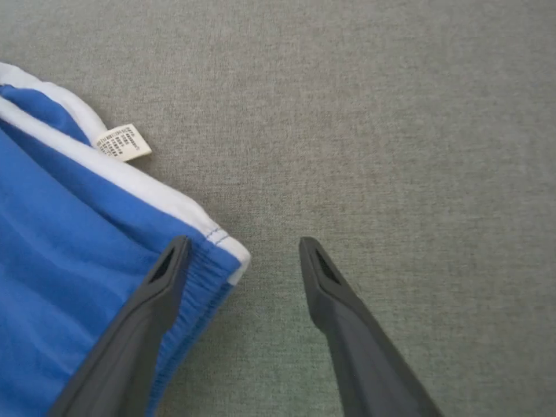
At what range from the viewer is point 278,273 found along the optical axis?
14.0 cm

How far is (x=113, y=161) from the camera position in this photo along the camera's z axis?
136 millimetres

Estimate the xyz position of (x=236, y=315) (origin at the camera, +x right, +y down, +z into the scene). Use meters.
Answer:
(-0.020, 0.051, 0.136)

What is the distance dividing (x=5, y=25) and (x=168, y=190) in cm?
24.6

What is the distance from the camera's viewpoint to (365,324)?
7.0 centimetres

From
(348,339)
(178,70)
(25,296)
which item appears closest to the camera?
(348,339)

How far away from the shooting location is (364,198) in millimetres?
150

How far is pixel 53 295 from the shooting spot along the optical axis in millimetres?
121

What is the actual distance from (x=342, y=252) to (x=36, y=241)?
147mm

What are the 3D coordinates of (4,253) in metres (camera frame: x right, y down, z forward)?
(-0.135, 0.022, 0.125)

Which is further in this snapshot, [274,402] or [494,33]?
[494,33]

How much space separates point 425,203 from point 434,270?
0.107 ft

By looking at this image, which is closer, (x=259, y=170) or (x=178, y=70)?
(x=259, y=170)

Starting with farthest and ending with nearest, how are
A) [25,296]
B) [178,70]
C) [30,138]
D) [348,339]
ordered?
1. [178,70]
2. [30,138]
3. [25,296]
4. [348,339]

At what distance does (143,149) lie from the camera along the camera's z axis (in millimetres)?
150

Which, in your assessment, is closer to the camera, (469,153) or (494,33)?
(469,153)

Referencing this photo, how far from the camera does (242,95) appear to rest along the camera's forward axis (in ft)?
0.558

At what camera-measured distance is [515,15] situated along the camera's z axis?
0.635 ft

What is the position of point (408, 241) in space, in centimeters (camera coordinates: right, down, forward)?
(6.2, 1.6, 14.4)

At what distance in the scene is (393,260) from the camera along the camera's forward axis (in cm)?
14.2

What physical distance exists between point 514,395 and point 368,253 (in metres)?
0.084

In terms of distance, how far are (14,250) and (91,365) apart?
0.379ft

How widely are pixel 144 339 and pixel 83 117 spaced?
0.487ft
